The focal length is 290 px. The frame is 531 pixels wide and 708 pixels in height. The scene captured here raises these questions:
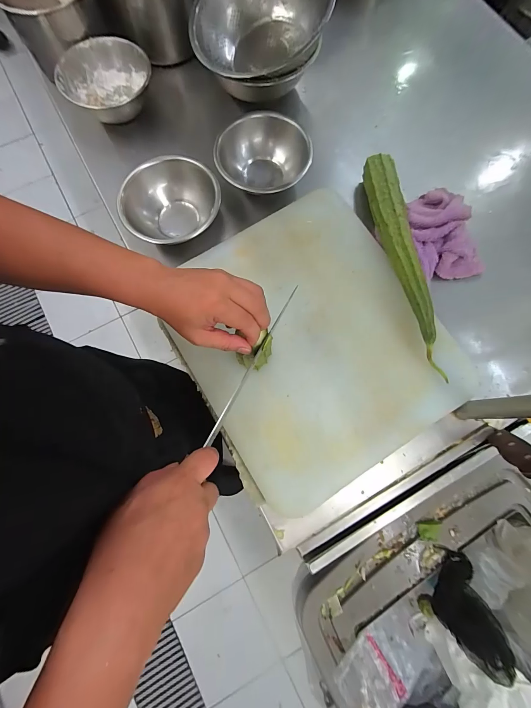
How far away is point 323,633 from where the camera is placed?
469 millimetres

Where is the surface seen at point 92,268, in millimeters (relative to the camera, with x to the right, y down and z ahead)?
(-168, -83, 286)

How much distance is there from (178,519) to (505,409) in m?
0.375

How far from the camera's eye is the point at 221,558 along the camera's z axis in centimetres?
114.5

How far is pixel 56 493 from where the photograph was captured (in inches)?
6.55

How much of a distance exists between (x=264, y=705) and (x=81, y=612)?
1.422 m

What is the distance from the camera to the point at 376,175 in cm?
47.1

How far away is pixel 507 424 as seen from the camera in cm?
43.7

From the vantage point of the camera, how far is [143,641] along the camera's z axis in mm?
175

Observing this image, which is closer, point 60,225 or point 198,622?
point 60,225

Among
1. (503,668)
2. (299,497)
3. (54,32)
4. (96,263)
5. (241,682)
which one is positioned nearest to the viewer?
(96,263)

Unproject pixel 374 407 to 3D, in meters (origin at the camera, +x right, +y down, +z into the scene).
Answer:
(0.150, 0.074, 0.403)

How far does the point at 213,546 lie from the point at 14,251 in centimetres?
121.8

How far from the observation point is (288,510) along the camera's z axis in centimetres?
37.8

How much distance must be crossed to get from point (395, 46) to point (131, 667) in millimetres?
1065

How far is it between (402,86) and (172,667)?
6.378ft

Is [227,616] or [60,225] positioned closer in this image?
[60,225]

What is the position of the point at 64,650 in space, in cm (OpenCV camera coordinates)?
(-10.8, 16.0, 15.8)

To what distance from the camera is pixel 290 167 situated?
49.7cm

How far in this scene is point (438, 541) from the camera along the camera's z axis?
49.0 cm

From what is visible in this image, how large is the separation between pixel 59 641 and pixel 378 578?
1.597 feet

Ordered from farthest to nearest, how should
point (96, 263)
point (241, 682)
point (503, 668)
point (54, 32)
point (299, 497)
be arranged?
point (241, 682), point (54, 32), point (503, 668), point (299, 497), point (96, 263)
